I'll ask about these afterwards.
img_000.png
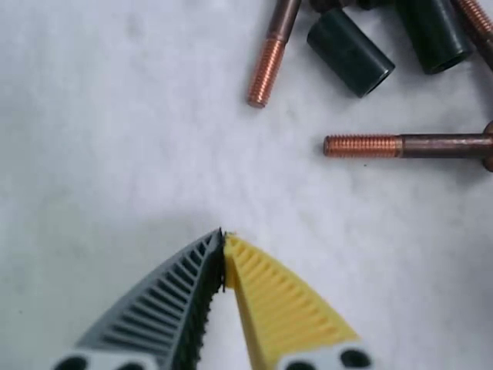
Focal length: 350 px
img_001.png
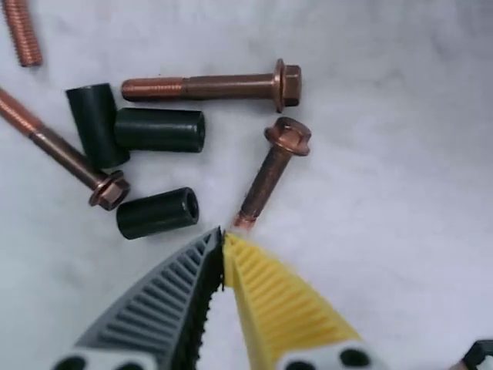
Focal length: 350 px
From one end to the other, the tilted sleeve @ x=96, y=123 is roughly 33 mm.
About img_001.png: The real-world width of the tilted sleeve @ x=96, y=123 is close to 15 mm.
